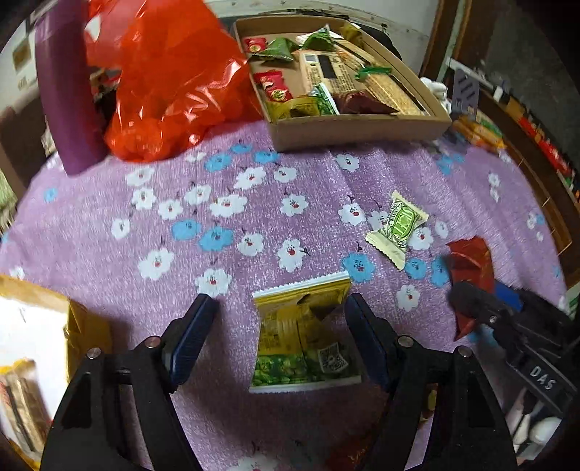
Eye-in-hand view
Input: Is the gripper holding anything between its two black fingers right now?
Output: No, nothing is gripped
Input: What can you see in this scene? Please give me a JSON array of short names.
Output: ["black gripper fingers", "flowered purple tablecloth", "green and yellow packet", "small green and white packet", "red wrapper", "open box of packets", "orange-red plastic bag", "purple cylindrical object", "yellow-sided box", "black cable"]
Input: How far is the purple flowered worktop seen at column 275, row 202 from the spot at pixel column 211, row 246? Give it in inches. Just the number.
Output: 2.2
Input: Compared to the purple flowered worktop seen at column 275, row 202, how much farther from the lens is the spot at pixel column 208, row 115? Give it in inches. Just the number.
Output: 1.0
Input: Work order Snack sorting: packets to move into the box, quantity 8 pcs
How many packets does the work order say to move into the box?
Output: 8 pcs
Input: Find the distance between the spot at pixel column 254, row 257 and the camera. Give it in inches. Just the number.
Output: 5.4
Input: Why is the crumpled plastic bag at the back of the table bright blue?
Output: The crumpled plastic bag isn't blue; it's orange-red.
